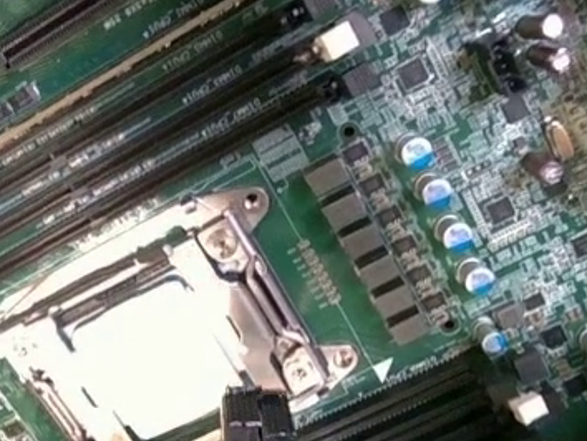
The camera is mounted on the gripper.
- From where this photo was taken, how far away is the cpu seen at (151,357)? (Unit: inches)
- Looks like 7 inches.
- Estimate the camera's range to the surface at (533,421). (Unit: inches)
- It's roughly 8 inches from the lens.
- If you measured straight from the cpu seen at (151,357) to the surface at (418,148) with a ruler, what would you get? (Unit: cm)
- 9 centimeters or so.
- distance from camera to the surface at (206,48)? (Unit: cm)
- Roughly 17 centimeters from the viewpoint.
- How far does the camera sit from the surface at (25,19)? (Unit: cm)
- About 16 centimeters.
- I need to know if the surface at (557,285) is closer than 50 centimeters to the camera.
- Yes
